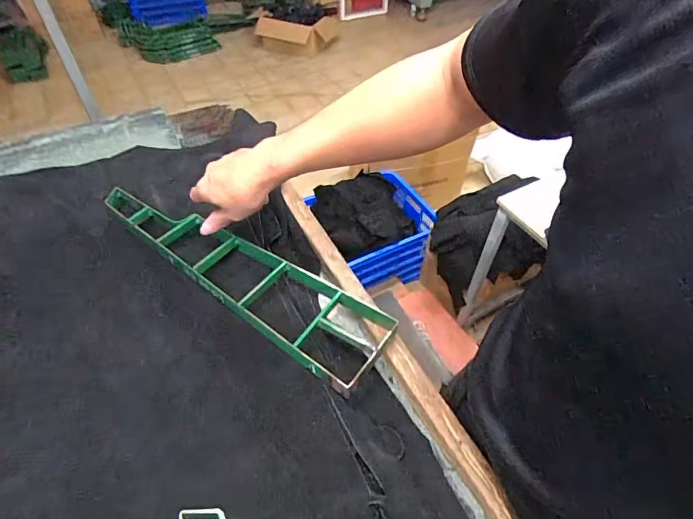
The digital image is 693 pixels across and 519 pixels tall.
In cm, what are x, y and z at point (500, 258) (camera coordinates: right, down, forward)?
(52.7, -0.3, 147.4)

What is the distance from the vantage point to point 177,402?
49.1cm

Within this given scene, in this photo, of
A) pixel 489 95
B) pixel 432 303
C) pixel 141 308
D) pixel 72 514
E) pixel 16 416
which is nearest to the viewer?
pixel 489 95

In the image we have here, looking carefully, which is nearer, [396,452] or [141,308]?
[396,452]

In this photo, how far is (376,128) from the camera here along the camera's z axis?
0.451 metres

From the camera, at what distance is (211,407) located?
48.6 cm

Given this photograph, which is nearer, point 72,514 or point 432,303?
point 72,514

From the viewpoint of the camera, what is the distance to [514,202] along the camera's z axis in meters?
1.163

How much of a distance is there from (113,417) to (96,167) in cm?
45.6

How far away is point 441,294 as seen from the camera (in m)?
1.906

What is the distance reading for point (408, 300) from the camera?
1750 mm

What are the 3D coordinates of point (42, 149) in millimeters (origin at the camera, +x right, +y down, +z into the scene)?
(-553, -200, 783)

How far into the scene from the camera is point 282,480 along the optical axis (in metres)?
0.434

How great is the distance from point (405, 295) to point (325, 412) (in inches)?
51.76

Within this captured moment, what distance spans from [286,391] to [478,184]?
204.5cm

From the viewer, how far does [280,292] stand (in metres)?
0.593

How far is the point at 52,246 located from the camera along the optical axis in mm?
624

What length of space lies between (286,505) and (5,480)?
27.0 cm

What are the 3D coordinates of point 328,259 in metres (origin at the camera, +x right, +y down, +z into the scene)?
(-0.026, 0.000, 0.639)

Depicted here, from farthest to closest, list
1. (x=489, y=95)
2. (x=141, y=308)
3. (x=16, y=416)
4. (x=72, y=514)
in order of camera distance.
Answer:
(x=141, y=308) > (x=16, y=416) > (x=72, y=514) > (x=489, y=95)

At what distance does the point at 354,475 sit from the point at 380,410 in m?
0.081

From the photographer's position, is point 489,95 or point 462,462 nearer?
point 489,95

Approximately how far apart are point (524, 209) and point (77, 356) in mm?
1041
